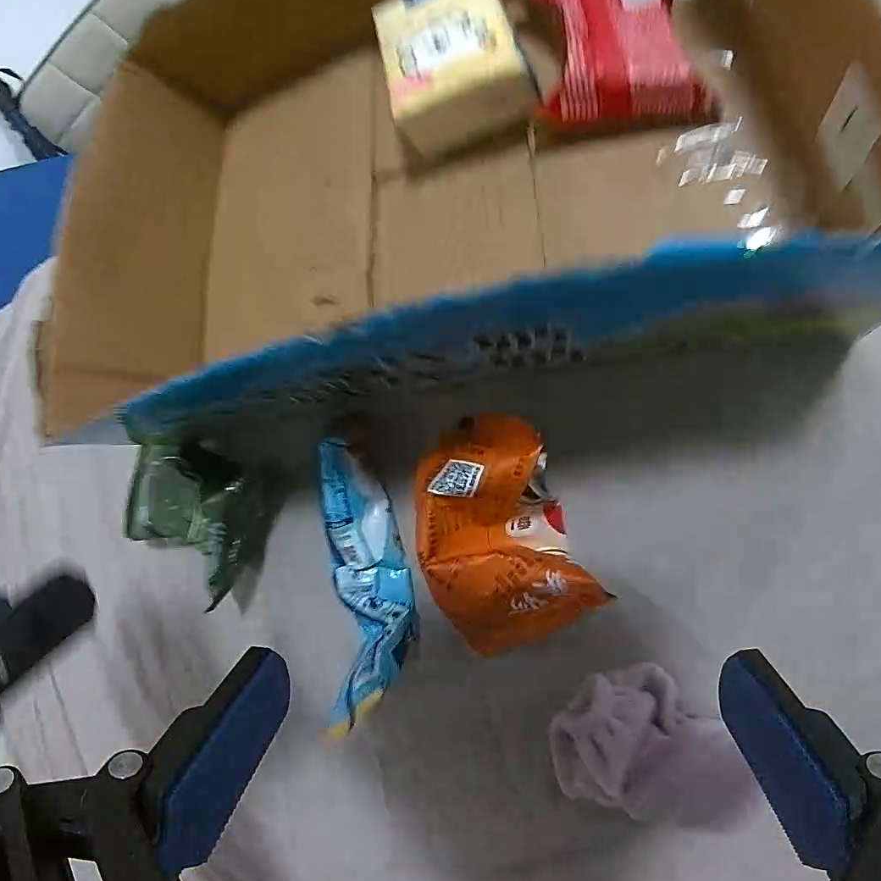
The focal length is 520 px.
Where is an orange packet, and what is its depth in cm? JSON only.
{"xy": [499, 539], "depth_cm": 18.5}
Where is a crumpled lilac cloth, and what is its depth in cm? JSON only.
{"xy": [641, 739], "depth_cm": 19.1}
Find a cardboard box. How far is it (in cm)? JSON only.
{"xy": [135, 252], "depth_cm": 21.1}
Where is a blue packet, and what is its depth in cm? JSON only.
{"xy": [368, 573], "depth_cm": 20.6}
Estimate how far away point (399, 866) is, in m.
0.240
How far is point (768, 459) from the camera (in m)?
0.180
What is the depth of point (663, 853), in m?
0.196
